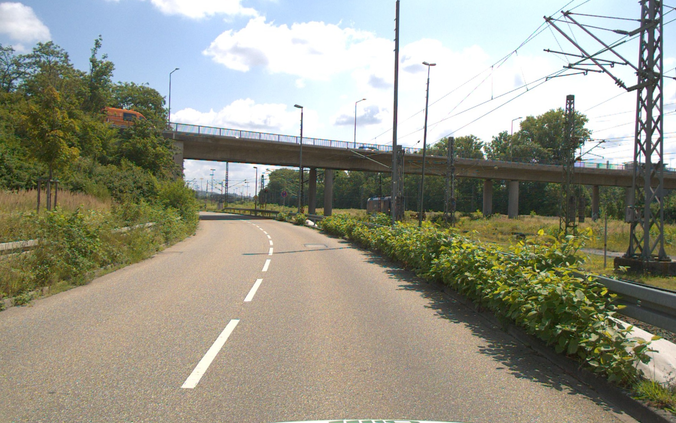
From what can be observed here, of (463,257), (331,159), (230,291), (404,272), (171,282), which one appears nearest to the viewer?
(463,257)

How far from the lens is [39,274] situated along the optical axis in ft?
32.2

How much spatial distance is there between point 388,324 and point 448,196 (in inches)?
2101

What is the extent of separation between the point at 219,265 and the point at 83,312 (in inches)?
265

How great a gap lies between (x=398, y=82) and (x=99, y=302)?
16787 mm

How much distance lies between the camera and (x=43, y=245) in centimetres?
1063

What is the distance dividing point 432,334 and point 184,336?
2.98 m

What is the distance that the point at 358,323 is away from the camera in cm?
762

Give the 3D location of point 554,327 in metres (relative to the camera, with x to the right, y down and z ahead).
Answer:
(2.19, 1.11, 5.78)

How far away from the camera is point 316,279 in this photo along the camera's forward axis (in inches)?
476

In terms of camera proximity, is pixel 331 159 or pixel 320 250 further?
pixel 331 159

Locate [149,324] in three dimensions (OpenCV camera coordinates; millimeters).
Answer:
(-2449, 1391, 7479)

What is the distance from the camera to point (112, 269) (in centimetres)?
1342

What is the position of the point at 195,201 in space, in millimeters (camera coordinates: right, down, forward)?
(-8540, -578, 34402)

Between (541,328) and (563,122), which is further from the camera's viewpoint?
(563,122)

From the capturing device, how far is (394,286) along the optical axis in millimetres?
11007

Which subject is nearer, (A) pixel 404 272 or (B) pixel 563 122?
(A) pixel 404 272

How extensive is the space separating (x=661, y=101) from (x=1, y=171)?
35.1 metres

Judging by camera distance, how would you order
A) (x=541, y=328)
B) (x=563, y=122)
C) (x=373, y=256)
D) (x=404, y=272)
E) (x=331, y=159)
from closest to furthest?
(x=541, y=328) < (x=404, y=272) < (x=373, y=256) < (x=563, y=122) < (x=331, y=159)

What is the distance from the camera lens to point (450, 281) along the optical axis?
10711 mm

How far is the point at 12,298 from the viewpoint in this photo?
880 centimetres

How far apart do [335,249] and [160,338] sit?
14.0 meters

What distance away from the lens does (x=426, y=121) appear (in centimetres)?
4419
